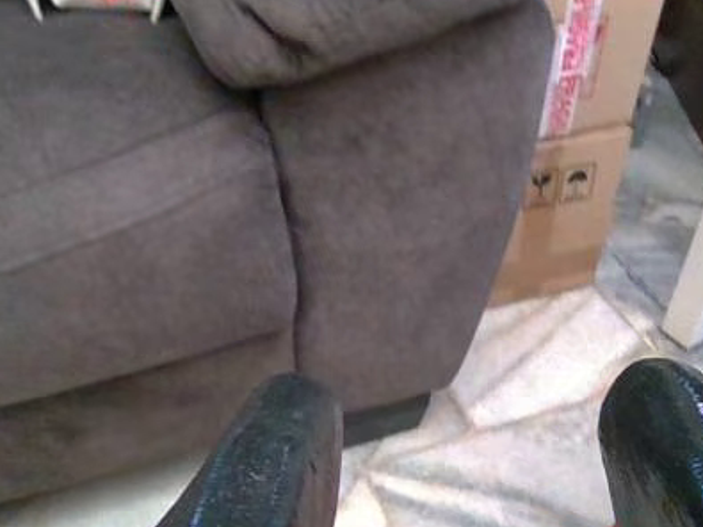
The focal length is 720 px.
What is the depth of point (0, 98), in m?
0.470
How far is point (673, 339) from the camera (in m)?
0.983
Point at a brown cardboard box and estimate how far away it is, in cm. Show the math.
Location: (565, 221)
Edges: (540, 294), (590, 132)
Size in the image = √((590 - 540)² + (294 - 132)²) = 170 px
True size ≈ 23.3 cm
Distance from the camera = focal length × true size / size in the image = 720 × 23.3 / 170 = 98.7 cm
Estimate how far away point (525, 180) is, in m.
0.640
